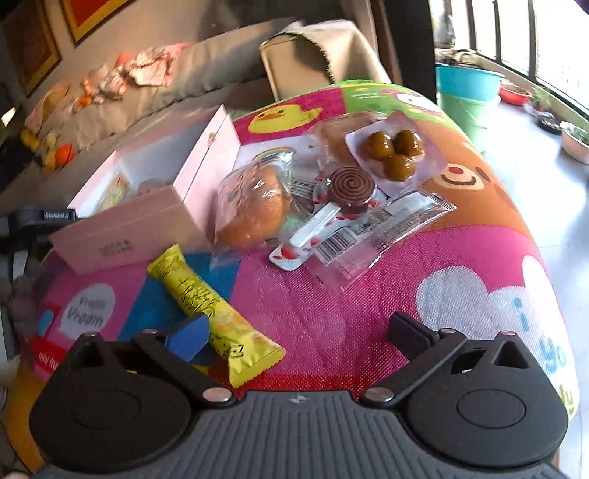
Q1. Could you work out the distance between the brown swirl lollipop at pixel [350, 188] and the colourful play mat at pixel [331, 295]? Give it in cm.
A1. I'd say 8.9cm.

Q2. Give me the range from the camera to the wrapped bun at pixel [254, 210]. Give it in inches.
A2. About 7.7in.

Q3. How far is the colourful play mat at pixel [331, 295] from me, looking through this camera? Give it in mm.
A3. The depth is 172mm.

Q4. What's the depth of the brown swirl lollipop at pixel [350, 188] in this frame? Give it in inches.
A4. It's about 8.3in away.

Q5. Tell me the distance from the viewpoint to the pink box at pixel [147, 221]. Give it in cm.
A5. The depth is 20.3cm.

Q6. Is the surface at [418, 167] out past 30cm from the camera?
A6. No

